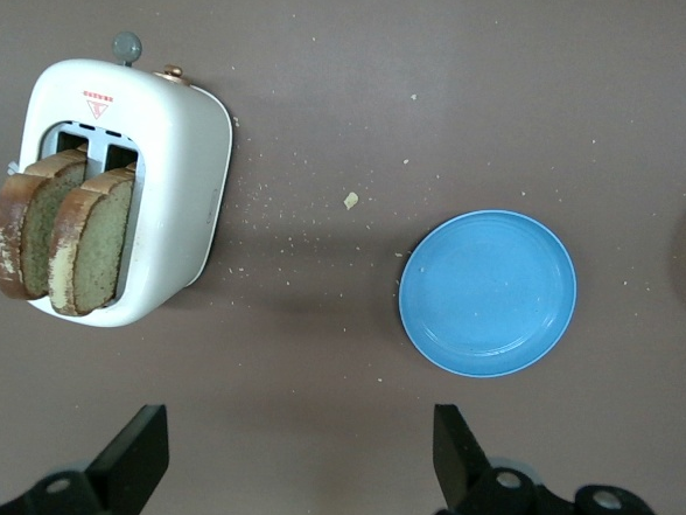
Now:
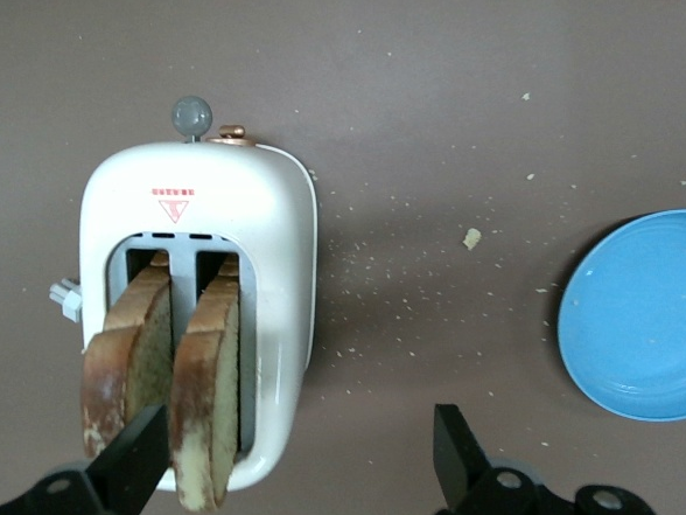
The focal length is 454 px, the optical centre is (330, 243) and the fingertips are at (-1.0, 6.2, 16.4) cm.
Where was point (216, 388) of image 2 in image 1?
[89, 226]
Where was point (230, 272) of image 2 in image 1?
[135, 168]
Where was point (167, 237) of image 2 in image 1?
[89, 129]
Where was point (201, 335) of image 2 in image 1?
[88, 191]
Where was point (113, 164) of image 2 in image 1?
[60, 67]
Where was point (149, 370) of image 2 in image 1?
[52, 213]
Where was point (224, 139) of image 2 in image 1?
[165, 75]
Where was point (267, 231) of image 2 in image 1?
[160, 141]
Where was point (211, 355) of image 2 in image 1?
[89, 203]
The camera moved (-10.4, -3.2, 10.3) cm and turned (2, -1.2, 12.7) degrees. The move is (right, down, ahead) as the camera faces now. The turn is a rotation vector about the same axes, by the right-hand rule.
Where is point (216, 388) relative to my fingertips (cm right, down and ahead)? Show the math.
In image 1: (89, 226)
Lens distortion: small
Without the rotation = (89, 226) rotated by (-2, 1.2, -12.7) degrees = (105, 294)
Disparity in x = 105 − 216 = -111 px
Pixels from centre = 105 − 330 = -225 px
Depth = (focal length × move right − pixels from centre × move ahead) ÷ disparity = (454 × (-10.4) − (-225) × 10.3) ÷ (-111) = (-4721.6 − (-2317.5)) ÷ (-111) = -2404.1 ÷ (-111) = 21.7 cm
Right of the camera = (x − centre x) × depth ÷ focal length = (216 − 330) × 21.7 ÷ 454 = -5.4 cm
Down from the camera = (y − centre y) × depth ÷ focal length = (388 − 243) × 21.7 ÷ 454 = 6.9 cm
Offset = (right, down, depth) − fingertips = (-5.4, 6.9, 21.7) − (-1.0, 6.2, 16.4) = (-4.4, 0.7, 5.3) cm
Is that point where the fingertips would close? no
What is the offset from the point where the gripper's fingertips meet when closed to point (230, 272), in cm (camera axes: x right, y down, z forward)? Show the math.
In image 1: (135, 168)
Lens distortion: small
Without the rotation = (135, 168) rotated by (-2, 1.2, -12.7) degrees = (137, 228)
Disparity in x = 137 − 230 = -93 px
Pixels from centre = 137 − 330 = -193 px
Depth = (focal length × move right − pixels from centre × move ahead) ÷ disparity = (454 × (-10.4) − (-193) × 10.3) ÷ (-93) = (-4721.6 − (-1987.9)) ÷ (-93) = -2733.7 ÷ (-93) = 29.4 cm
Right of the camera = (x − centre x) × depth ÷ focal length = (230 − 330) × 29.4 ÷ 454 = -6.5 cm
Down from the camera = (y − centre y) × depth ÷ focal length = (272 − 243) × 29.4 ÷ 454 = 1.9 cm
Offset = (right, down, depth) − fingertips = (-6.5, 1.9, 29.4) − (-1.0, 6.2, 16.4) = (-5.5, -4.3, 13.0) cm
Is that point where the fingertips would close? no
